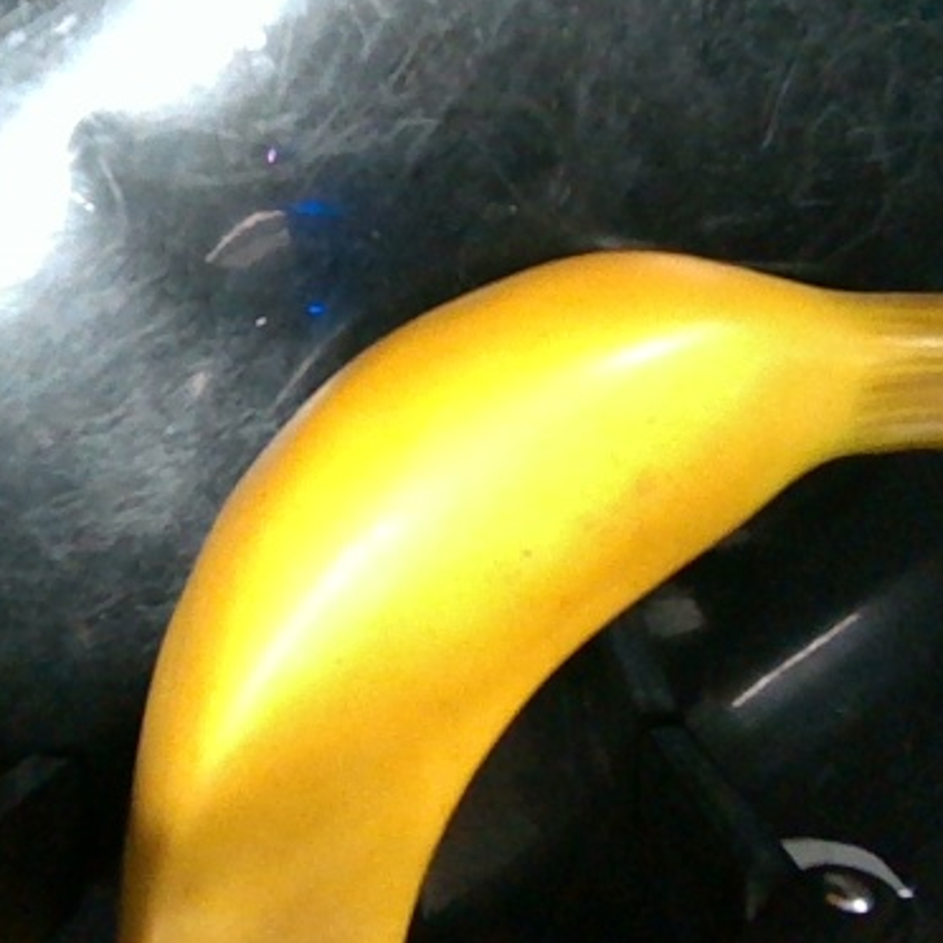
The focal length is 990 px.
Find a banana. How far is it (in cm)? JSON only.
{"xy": [472, 558], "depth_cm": 9.3}
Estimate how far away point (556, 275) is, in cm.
10.8
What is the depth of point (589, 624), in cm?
10.1
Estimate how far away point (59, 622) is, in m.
0.129
